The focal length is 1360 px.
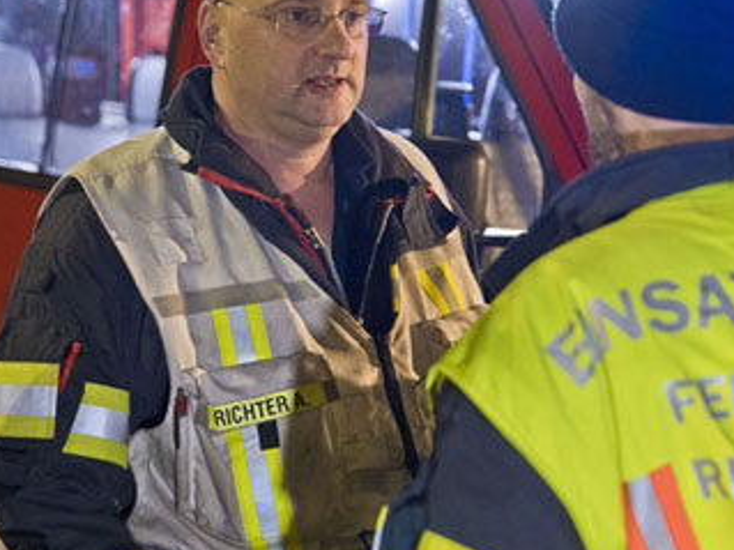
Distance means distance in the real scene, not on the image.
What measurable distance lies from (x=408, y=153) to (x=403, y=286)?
0.46 meters

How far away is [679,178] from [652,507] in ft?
1.27

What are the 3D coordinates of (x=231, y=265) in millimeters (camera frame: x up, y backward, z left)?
(17, -2487, 243)

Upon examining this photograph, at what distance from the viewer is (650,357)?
1.42 meters

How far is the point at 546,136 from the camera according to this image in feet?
12.3

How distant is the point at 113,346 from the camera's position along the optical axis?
2382mm

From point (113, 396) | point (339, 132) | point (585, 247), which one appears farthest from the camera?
point (339, 132)

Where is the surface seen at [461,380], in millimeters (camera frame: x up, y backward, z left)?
(-112, -1443, -100)

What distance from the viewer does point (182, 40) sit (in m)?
4.45

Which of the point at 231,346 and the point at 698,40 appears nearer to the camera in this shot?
the point at 698,40

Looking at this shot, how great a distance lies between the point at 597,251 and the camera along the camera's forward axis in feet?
4.87

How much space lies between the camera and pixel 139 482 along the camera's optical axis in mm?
2390

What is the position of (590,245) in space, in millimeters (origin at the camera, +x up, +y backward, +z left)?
(33, -1497, -248)

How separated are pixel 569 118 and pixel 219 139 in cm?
146

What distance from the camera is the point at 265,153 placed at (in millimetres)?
2813

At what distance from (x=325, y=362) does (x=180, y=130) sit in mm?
527

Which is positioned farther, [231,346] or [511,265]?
[231,346]

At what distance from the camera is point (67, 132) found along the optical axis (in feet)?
17.1

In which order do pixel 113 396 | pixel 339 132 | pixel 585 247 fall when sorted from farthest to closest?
pixel 339 132 > pixel 113 396 > pixel 585 247

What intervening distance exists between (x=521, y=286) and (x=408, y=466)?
109 cm

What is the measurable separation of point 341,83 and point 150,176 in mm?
480

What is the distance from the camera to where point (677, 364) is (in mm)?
1428

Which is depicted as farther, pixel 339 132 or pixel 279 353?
pixel 339 132
